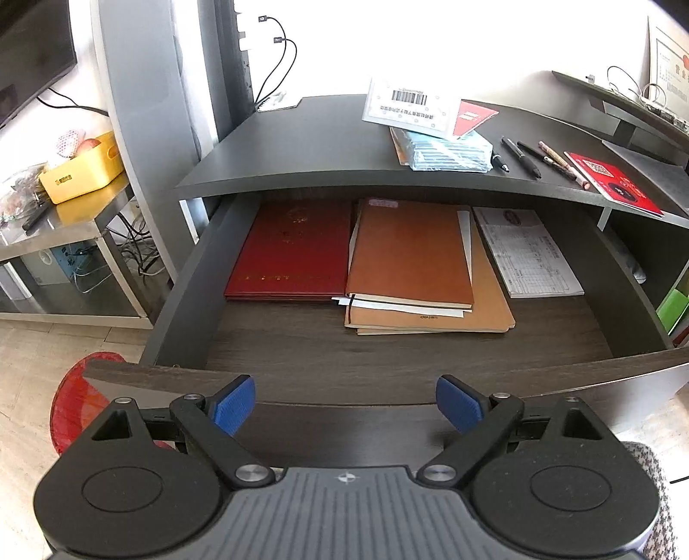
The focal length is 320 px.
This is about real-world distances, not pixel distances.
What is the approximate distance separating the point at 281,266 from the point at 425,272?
0.181 meters

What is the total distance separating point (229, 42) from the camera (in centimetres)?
45.1

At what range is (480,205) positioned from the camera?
0.511 meters

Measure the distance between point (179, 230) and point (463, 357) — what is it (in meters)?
0.654

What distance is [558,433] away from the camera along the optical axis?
6.7cm

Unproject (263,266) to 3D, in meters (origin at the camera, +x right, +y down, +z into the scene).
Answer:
(-0.110, -0.049, 0.408)

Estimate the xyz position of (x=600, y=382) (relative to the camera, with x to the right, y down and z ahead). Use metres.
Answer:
(0.158, 0.049, 0.149)

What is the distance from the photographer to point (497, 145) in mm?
371

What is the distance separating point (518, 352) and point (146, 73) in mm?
755

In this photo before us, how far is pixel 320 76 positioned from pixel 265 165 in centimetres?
40.4

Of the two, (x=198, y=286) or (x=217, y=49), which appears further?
(x=217, y=49)

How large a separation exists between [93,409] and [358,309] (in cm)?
69.4

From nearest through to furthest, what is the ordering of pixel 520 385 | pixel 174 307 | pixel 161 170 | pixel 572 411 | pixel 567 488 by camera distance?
pixel 567 488 → pixel 572 411 → pixel 520 385 → pixel 174 307 → pixel 161 170

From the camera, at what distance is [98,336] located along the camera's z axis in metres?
0.909

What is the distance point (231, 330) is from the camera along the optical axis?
1.184 feet

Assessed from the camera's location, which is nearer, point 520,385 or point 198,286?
point 520,385

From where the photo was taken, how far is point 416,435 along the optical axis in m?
0.180

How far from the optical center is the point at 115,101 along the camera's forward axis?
0.418m

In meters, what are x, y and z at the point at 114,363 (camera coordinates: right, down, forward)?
(-0.168, 0.043, 0.184)

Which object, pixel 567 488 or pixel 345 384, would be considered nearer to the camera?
pixel 567 488

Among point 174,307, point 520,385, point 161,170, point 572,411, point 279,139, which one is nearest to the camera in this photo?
point 572,411

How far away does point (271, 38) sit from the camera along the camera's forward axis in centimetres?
46.9

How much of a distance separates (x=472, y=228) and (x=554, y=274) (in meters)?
0.147
